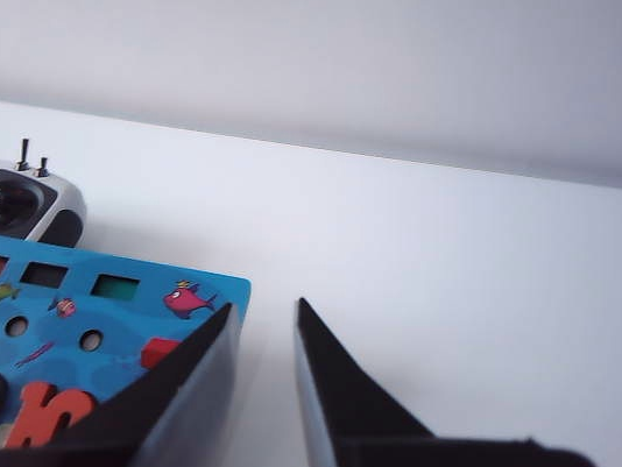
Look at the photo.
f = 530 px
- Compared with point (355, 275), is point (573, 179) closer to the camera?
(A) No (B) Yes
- (A) No
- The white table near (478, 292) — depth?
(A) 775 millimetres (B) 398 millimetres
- (B) 398 millimetres
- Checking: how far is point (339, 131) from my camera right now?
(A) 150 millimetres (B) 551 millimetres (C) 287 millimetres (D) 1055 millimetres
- (B) 551 millimetres
